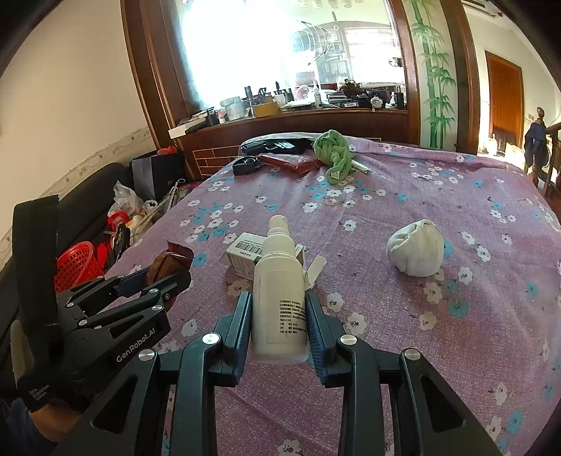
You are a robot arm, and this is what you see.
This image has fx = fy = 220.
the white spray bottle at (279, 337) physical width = 27 mm.
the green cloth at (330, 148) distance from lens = 402 mm.
